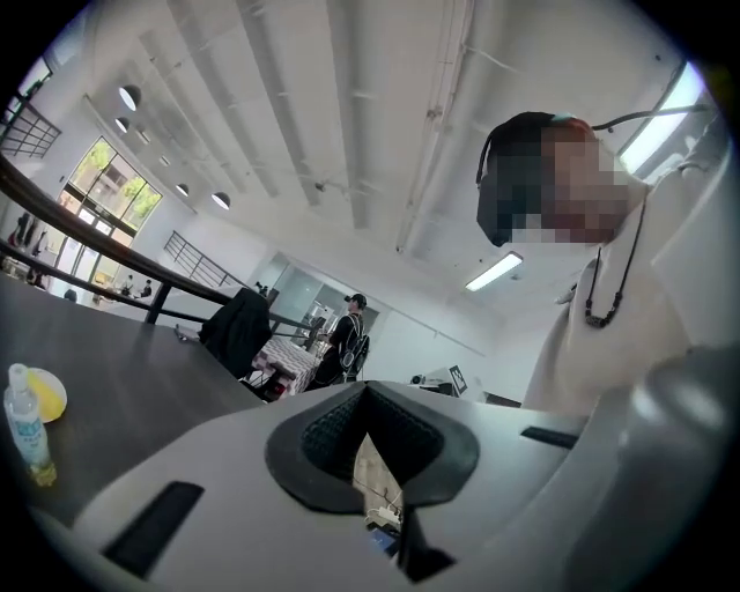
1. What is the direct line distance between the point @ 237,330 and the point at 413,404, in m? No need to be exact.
1.3 m
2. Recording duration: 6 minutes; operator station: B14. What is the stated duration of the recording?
6 minutes
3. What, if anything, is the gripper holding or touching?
The gripper does not appear to be holding anything.
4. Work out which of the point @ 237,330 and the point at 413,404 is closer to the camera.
the point at 413,404
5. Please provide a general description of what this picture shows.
The picture is a tilted fisheye view of a bright, high-ceilinged indoor space, with a gripper in the foreground, a dark surface bearing a bottle to the left, and people nearby and in the background.
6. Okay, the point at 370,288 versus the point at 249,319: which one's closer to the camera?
the point at 249,319
